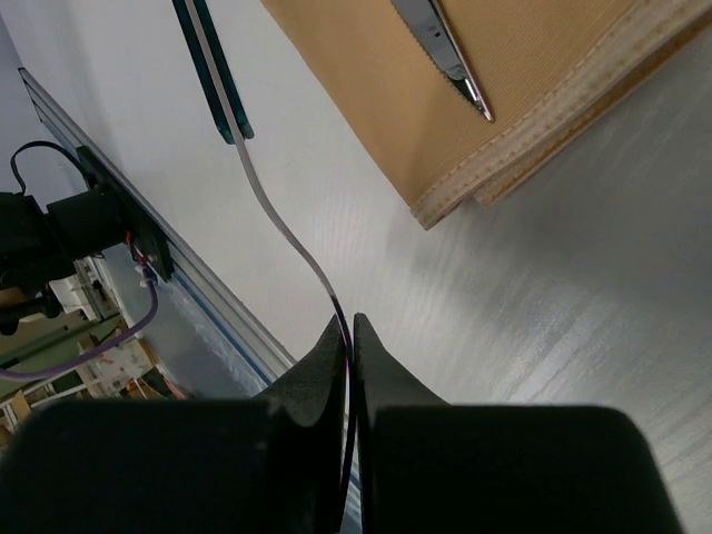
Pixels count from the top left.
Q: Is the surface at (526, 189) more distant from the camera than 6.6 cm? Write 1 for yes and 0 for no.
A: 1
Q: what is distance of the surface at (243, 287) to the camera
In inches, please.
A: roughly 12.5 in
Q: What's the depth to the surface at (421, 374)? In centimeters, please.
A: roughly 19.3 cm
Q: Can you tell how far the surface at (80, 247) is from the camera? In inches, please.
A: roughly 16.9 in
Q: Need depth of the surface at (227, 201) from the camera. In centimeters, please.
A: roughly 26.9 cm
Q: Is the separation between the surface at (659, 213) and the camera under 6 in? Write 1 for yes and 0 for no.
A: 1
